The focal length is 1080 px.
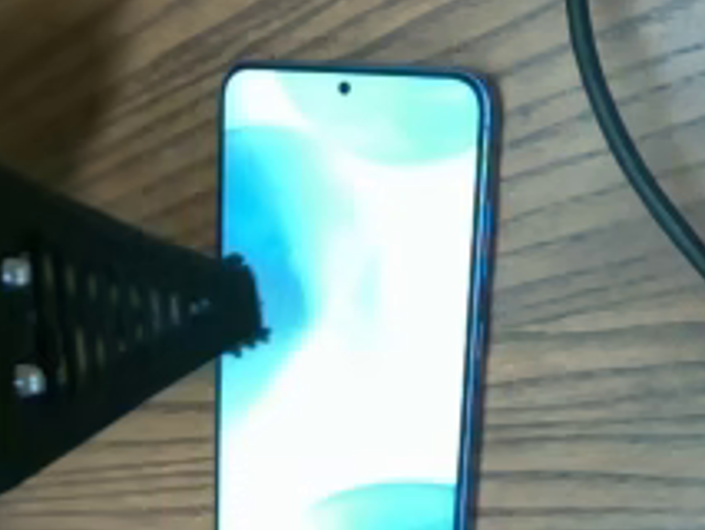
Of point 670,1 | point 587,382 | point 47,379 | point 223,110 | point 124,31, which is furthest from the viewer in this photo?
point 124,31

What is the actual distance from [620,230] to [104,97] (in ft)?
0.50

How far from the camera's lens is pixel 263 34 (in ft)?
0.93

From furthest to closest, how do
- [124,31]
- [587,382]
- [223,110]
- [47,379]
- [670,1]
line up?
[124,31], [223,110], [587,382], [670,1], [47,379]

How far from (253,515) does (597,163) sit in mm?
136

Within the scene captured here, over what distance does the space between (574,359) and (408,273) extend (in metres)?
0.04

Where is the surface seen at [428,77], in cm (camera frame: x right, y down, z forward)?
(1.8, -4.4, 25.6)

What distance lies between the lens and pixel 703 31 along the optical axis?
0.23m

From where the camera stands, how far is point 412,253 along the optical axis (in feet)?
0.87

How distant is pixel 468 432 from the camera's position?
0.879 ft

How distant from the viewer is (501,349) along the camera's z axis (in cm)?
26.6

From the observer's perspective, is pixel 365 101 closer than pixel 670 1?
No

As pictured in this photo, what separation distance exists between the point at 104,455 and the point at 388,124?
0.477ft

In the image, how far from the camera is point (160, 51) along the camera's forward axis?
30.0cm

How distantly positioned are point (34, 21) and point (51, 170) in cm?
4.4

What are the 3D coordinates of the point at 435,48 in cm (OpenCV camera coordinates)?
(2.0, -5.2, 26.3)

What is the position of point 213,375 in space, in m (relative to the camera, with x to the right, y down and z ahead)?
(-0.040, 0.032, 0.308)

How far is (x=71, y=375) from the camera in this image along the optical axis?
216 mm

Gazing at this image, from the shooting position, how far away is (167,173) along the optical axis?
1.001ft

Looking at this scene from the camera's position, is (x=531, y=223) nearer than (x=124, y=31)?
Yes

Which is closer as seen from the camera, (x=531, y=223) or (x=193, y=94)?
(x=531, y=223)

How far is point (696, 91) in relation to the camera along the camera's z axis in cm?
23.6

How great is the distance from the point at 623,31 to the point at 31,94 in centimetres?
17.8
